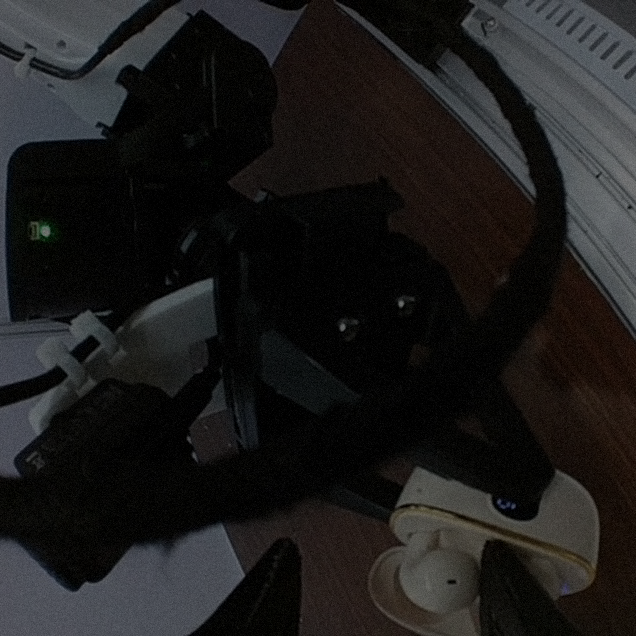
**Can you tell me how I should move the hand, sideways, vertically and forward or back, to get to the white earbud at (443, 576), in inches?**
0.5 inches to the right, 0.1 inches down and 0.1 inches back.

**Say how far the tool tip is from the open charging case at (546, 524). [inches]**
1.5 inches away.

